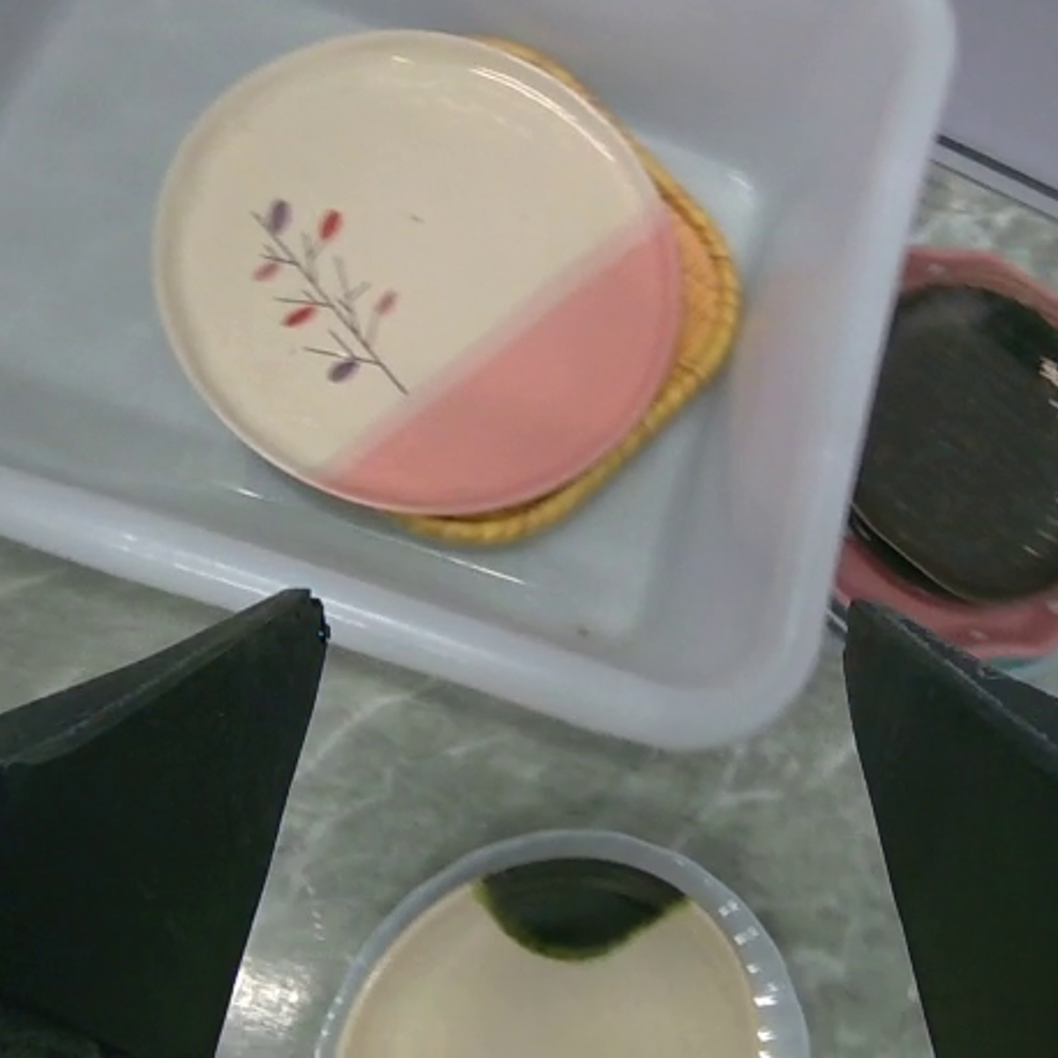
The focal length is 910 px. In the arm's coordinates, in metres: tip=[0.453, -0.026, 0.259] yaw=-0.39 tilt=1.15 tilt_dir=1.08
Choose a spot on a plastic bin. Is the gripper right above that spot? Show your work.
Plastic bin: at (49, 75)
Spot straight below the gripper: (510, 669)
Gap right in the picture ≈ -0.202 m
Gap up in the picture ≈ 0.258 m
Picture right, in the arm's axes = (cos(yaw), sin(yaw)) = (cos(-0.39), sin(-0.39)) = (0.925, -0.380)
Picture up, in the arm's axes = (-sin(yaw), cos(yaw)) = (0.380, 0.925)
Move = gap right · picture right + gap up · picture up = -0.202 · (0.925, -0.380) + 0.258 · (0.380, 0.925) = (-0.089, 0.315) m
Goal = tip + move = (0.453, -0.026) + (-0.089, 0.315) = (0.364, 0.289) m
Distance to move = √((-0.089)² + 0.315²) = 0.327 m
Lined up (within 0.02 m)? 0.327 ≥ 0.02, so no
